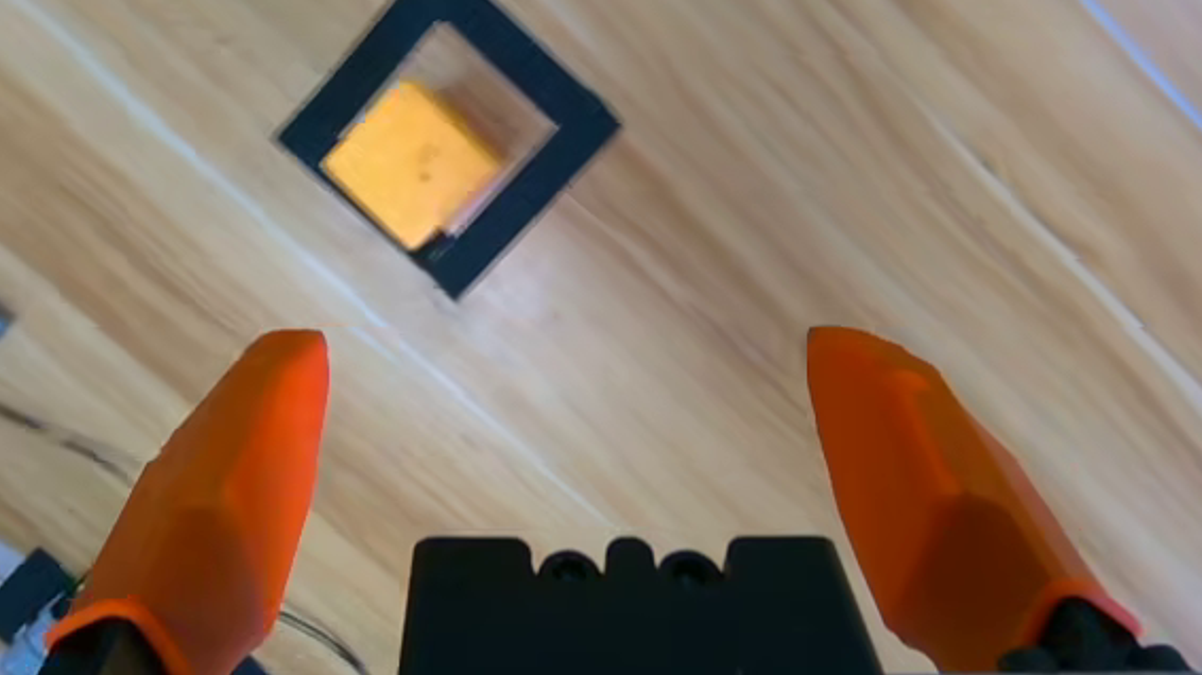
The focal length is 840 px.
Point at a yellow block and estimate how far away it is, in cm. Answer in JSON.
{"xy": [410, 164], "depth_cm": 26.5}
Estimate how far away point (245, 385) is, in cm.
11.9
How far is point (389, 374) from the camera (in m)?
0.366
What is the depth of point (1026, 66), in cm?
32.2
